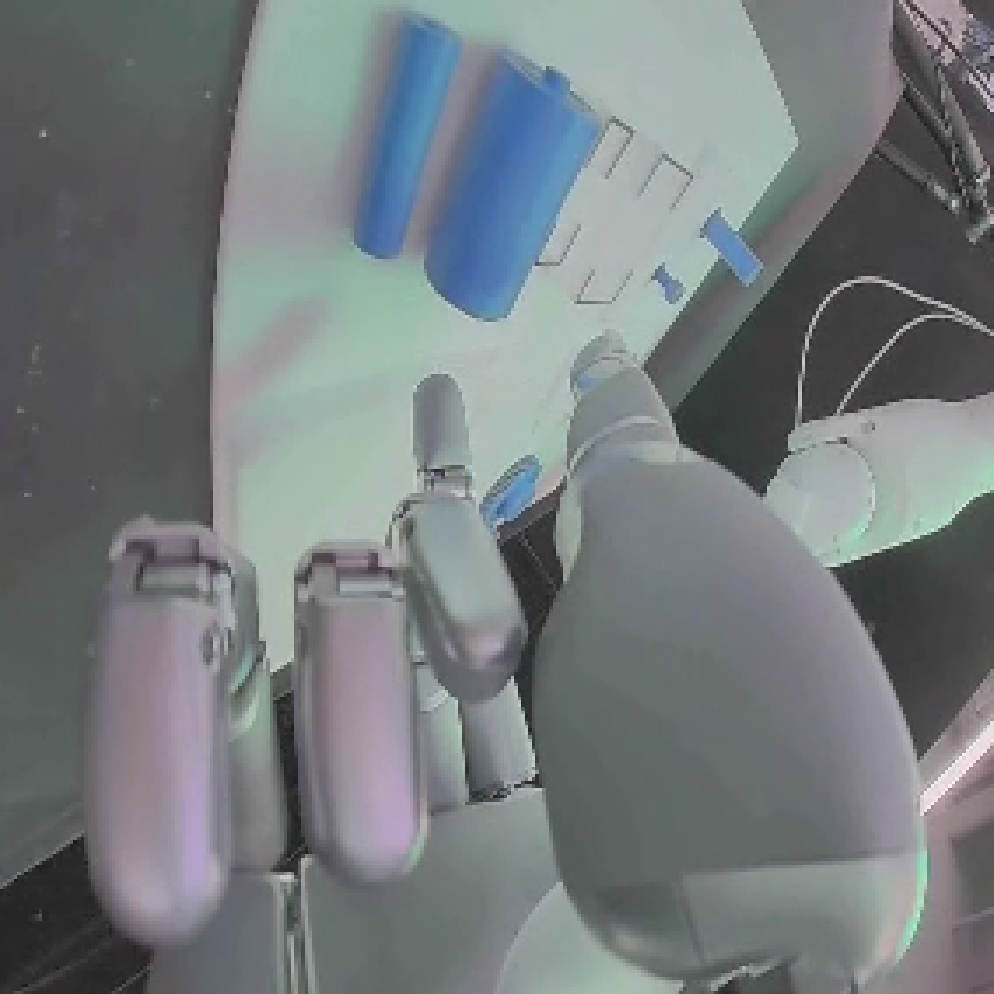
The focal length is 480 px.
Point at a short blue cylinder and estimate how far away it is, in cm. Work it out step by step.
Location: (533, 134)
Edge pixels: (464, 309), (557, 75)
Apparent size = sqrt((557 - 464)^2 + (309 - 75)^2) = 252 px
True size ≈ 6.0 cm
Depth = focal length * true size / apparent size = 480 * 6.0 / 252 = 11.4 cm
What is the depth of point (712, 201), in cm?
27.2
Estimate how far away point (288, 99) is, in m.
0.080
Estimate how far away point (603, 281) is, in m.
0.218
